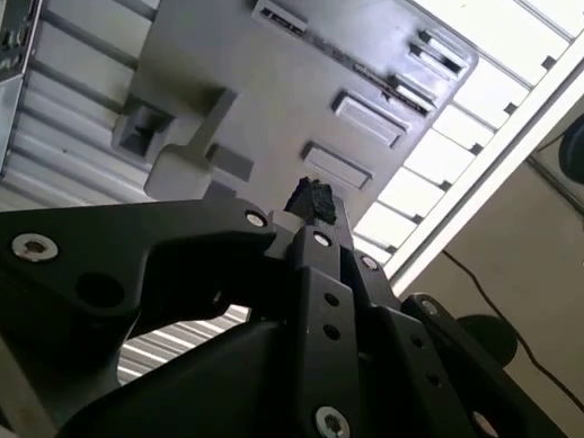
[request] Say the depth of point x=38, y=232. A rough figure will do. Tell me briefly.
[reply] The distance between the lens and point x=38, y=232 is 7 cm.
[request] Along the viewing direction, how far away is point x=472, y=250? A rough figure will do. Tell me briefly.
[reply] The distance from the camera to point x=472, y=250 is 135 cm.
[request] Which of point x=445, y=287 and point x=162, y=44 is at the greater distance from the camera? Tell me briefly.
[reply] Of the two, point x=445, y=287 and point x=162, y=44, the farther is point x=445, y=287.
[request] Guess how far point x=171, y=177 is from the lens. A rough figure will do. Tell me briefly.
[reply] The estimated depth of point x=171, y=177 from the camera is 23 cm.
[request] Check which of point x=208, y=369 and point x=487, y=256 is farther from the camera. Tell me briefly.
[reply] Ranking point x=208, y=369 and point x=487, y=256 by depth, the farther comes out as point x=487, y=256.
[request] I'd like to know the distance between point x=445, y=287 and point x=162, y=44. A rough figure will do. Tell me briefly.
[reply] Point x=445, y=287 and point x=162, y=44 are 130 cm apart.
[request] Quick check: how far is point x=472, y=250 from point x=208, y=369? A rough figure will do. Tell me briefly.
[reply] The estimated distance from point x=208, y=369 to point x=472, y=250 is 141 cm.
